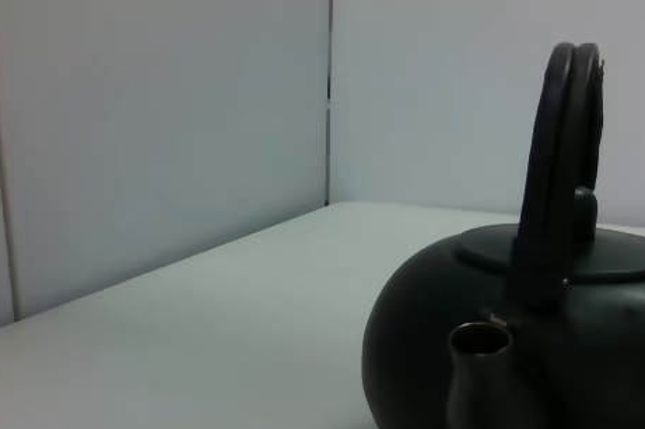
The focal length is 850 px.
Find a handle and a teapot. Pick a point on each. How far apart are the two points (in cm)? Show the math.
Handle: at (560, 206), depth ≈ 25.4 cm
Teapot: at (525, 341), depth ≈ 25.4 cm
Gap in the image plane ≈ 4.1 cm
Depth gap = 25.4 - 25.4 = 0.0 cm
Straight-line distance = √(gap in the image plane² + depth gap²) = √(4.1² + 0.0²) = 4.1 cm
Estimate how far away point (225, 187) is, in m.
0.683
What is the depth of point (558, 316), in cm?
25.5
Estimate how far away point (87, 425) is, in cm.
37.7
